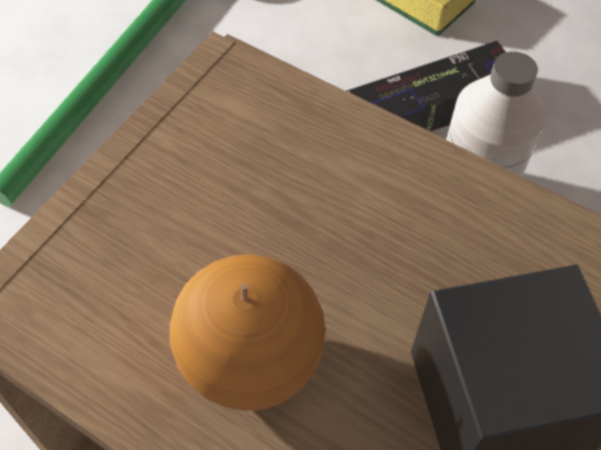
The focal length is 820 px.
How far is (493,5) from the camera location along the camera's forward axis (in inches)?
32.33

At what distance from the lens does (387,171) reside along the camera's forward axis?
1.401ft

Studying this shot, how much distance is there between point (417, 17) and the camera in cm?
79.6

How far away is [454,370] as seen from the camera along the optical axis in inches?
12.10

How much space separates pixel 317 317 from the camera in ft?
1.084

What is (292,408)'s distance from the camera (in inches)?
14.04

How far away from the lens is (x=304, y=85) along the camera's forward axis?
1.503 ft

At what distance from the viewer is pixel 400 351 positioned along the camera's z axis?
372 mm

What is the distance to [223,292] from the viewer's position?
0.320 m

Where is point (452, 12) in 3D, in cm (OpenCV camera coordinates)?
(14.4, -20.2, 78.7)
